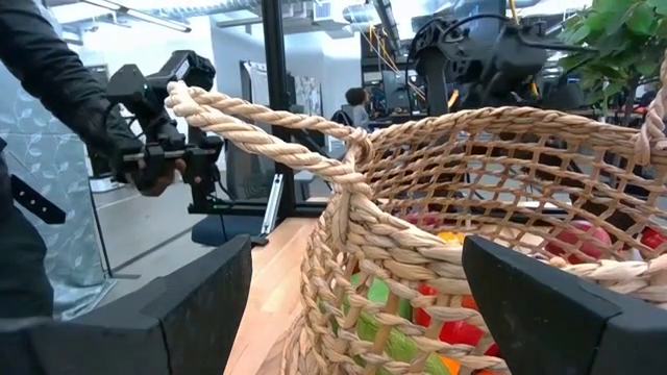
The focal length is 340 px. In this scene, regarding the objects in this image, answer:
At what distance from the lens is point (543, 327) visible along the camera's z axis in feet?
0.244

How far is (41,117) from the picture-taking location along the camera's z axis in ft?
6.360

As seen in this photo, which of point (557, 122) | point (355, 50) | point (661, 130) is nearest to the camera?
point (661, 130)

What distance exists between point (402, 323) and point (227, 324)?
0.110m

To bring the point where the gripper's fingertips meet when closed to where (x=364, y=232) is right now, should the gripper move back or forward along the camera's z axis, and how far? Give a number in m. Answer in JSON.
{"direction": "forward", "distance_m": 0.074}

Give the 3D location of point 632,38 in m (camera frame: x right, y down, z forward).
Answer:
(0.412, -0.208, 0.459)

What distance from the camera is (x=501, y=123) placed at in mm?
346

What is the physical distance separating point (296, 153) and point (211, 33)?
5.589 metres

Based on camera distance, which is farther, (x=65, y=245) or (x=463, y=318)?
(x=65, y=245)

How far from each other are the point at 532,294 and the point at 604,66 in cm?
59.8

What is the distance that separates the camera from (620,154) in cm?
28.9

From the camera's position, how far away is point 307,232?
730 millimetres

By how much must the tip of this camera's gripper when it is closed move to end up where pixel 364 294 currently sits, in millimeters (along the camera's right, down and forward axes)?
(8, 39, 79)

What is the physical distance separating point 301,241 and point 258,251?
90 mm

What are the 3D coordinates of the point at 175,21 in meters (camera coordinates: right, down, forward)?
(-2.211, -2.405, 4.782)

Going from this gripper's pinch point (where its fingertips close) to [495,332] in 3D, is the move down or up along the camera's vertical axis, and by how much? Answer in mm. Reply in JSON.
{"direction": "down", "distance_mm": 20}

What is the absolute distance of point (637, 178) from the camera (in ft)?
0.947

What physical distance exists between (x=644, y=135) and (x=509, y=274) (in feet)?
0.896

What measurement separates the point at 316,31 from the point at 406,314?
17.686 ft

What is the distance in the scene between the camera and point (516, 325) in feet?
0.273

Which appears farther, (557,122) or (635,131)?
(557,122)

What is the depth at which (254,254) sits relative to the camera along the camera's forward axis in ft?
2.073

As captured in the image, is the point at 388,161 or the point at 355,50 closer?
the point at 388,161

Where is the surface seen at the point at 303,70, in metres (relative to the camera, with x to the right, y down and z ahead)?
(-0.407, -1.805, 5.092)

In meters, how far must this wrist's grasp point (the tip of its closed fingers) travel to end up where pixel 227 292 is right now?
0.045

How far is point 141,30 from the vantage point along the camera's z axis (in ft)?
15.245

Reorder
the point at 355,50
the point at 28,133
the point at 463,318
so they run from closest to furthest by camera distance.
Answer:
the point at 463,318, the point at 28,133, the point at 355,50
